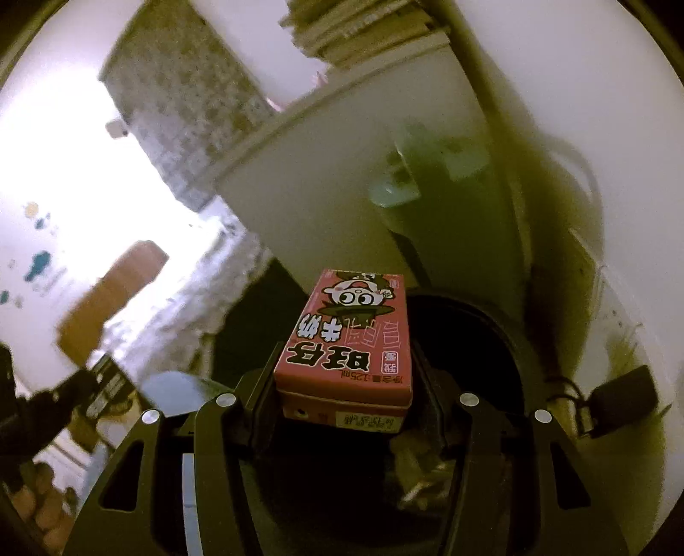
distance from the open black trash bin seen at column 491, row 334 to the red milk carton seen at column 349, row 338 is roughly 158mm
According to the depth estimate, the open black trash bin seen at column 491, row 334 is 202mm from the camera.
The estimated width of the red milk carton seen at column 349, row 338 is 50mm.
